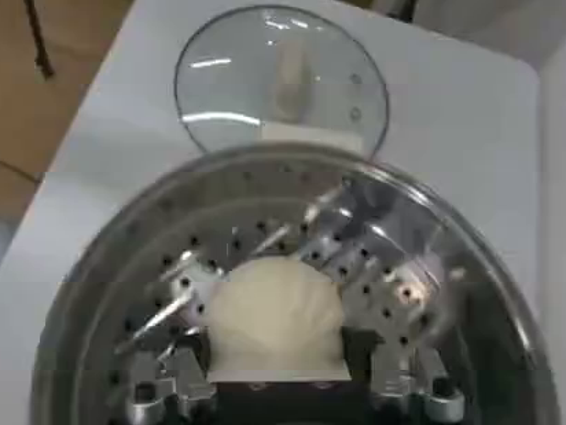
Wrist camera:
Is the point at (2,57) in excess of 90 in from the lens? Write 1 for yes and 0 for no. 0
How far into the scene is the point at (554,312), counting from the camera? about 20.3 in
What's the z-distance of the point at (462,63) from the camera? about 26.6 in
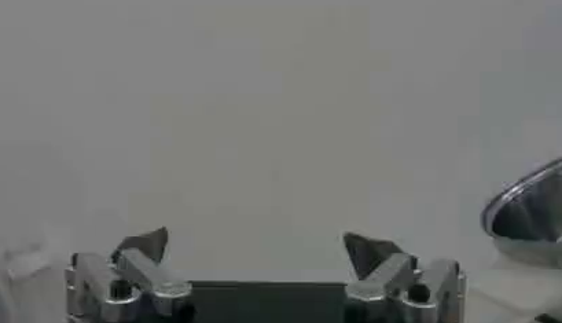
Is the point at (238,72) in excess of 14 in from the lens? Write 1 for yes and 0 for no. 1
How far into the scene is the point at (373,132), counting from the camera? about 27.0 in
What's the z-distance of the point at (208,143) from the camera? about 26.9 in
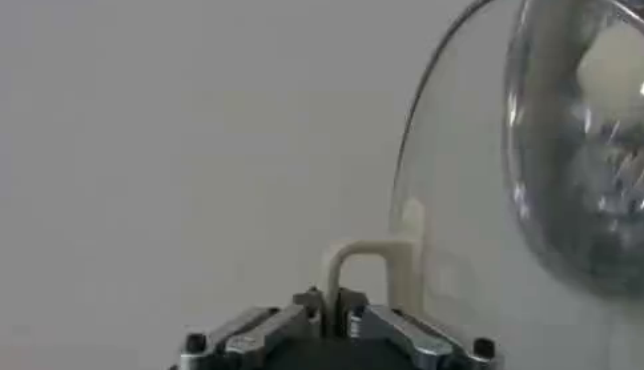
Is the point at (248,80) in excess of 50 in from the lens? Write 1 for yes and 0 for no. 0
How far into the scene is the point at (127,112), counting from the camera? about 20.0 in
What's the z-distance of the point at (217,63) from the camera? about 21.1 in
